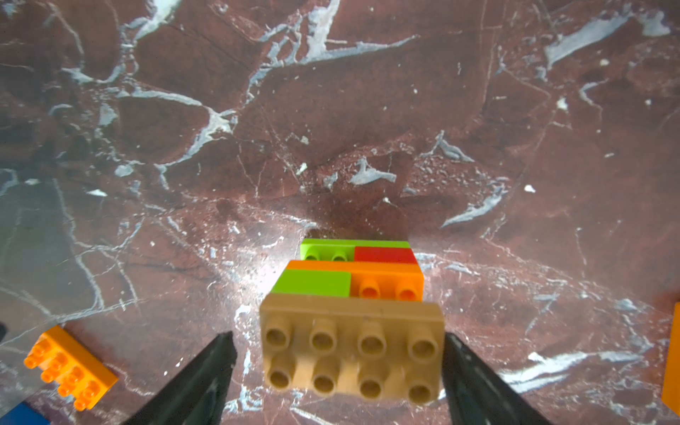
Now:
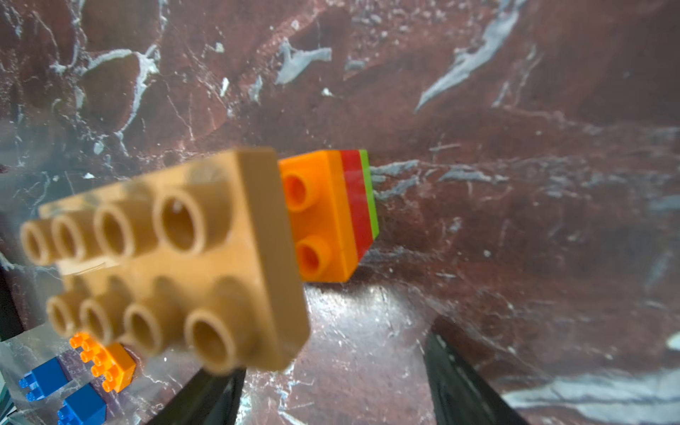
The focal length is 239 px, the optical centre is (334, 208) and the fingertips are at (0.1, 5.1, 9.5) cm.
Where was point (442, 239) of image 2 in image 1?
[439, 300]
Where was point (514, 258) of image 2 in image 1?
[474, 314]
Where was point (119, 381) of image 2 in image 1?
[97, 398]
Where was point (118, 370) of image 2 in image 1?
[100, 387]
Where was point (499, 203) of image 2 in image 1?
[473, 285]
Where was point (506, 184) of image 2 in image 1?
[478, 277]
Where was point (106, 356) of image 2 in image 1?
[83, 374]
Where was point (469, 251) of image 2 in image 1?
[452, 308]
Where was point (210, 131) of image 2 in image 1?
[278, 196]
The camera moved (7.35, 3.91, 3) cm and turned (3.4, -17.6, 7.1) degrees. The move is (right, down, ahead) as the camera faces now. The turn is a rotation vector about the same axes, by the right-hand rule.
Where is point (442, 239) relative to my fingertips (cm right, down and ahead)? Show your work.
Same point in image 1: (439, 300)
Lens distortion: small
With the camera's turn undone = (439, 300) rotated by (-3.4, 17.6, -7.1) degrees = (565, 318)
Shift in x = 565 - 442 = 123 px
Pixels from centre = 565 - 334 = 231 px
Depth = (focal length * move right - pixels from centre * move ahead) / shift = (239 * 7.35 - 231 * 3) / 123 = (1756.65 - 693) / 123 = 1063.65 / 123 = 8.6 cm
Right of the camera = (x - centre x) * depth / focal length = (442 - 334) * 8.6 / 239 = 3.9 cm
Down from the camera = (y - centre y) * depth / focal length = (239 - 208) * 8.6 / 239 = 1.1 cm
From the fingertips = (right, down, depth) - fingertips = (3.9, 1.1, 8.6) - (0.1, 5.1, 9.5) = (3.8, -4.0, -0.9) cm
Is that point where the fingertips would close? no
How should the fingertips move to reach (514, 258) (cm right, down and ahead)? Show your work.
Same point in image 1: (474, 314)
Lens distortion: small
With the camera's turn undone = (474, 314) rotated by (-3.4, 17.6, -7.1) degrees = (626, 337)
Shift in x = 626 - 514 = 112 px
Pixels from centre = 626 - 334 = 292 px
Depth = (focal length * move right - pixels from centre * move ahead) / shift = (239 * 7.35 - 292 * 3) / 112 = (1756.65 - 876) / 112 = 880.65 / 112 = 7.9 cm
Right of the camera: about 6.0 cm
Down from the camera: about 1.5 cm
From the fingertips = (right, down, depth) - fingertips = (6.0, 1.5, 7.9) - (0.1, 5.1, 9.5) = (5.9, -3.6, -1.6) cm
Is that point where the fingertips would close? no
